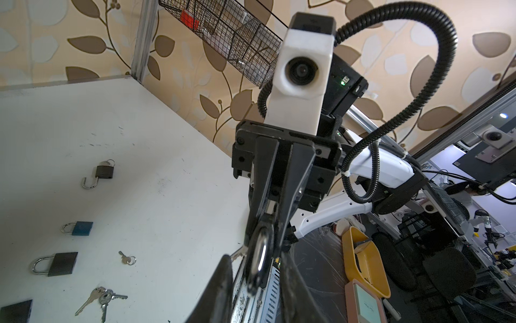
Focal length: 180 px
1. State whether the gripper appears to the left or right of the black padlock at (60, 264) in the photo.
Right
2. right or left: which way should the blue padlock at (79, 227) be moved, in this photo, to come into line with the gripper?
Right
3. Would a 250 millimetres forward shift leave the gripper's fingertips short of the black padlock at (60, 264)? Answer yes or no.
No
